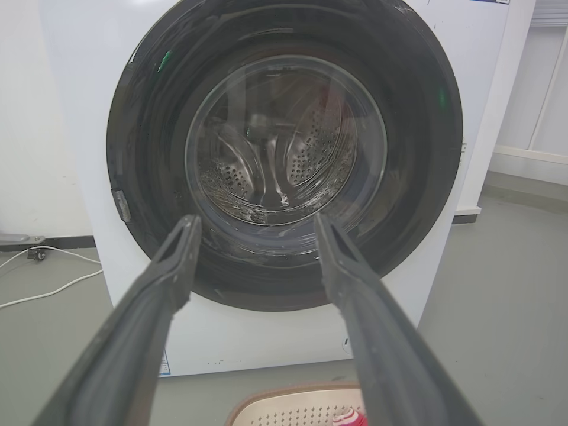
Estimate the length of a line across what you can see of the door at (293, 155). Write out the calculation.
Actual span ≈ 48.2 cm
Endpoints: (106, 155), (459, 155)
Span in the image = 459 − 106 = 353 px
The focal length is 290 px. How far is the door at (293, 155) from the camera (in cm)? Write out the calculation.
Distance from the camera = focal length × actual span ÷ span in the image = 290 × 48.2 ÷ 353 = 39.6 cm
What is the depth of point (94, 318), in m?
0.808
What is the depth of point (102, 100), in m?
0.378
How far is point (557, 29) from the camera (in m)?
1.212
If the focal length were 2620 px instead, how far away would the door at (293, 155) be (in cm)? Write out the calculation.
Distance from the camera = focal length × actual span ÷ span in the image = 2620 × 48.2 ÷ 353 = 357.7 cm
